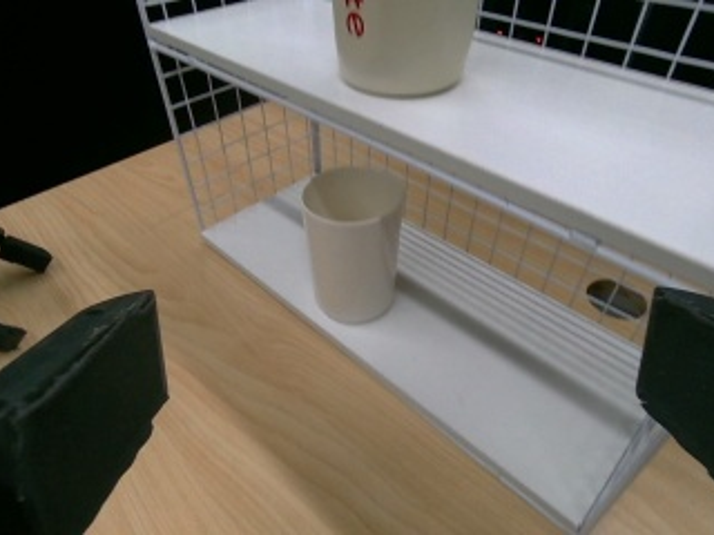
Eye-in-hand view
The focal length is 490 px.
From where the picture was taken, the surface at [210, 246] is about 466 millimetres away.
Between the surface at [293, 88] and the surface at [628, 328], the one closer to the camera is the surface at [293, 88].
The segment joining the surface at [273, 444] and the surface at [483, 226] has a length of 294 millimetres.
Of the two, the surface at [157, 190] and the surface at [346, 498], the one nearest the camera is the surface at [346, 498].
Of the surface at [273, 444] and the surface at [483, 226], the camera is closer to the surface at [273, 444].
